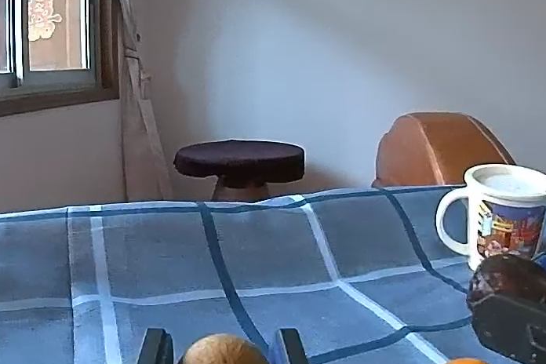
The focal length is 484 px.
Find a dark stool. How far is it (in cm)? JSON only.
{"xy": [239, 165], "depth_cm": 213.3}
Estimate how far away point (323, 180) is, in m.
2.616
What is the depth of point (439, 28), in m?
2.195
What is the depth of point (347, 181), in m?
2.580
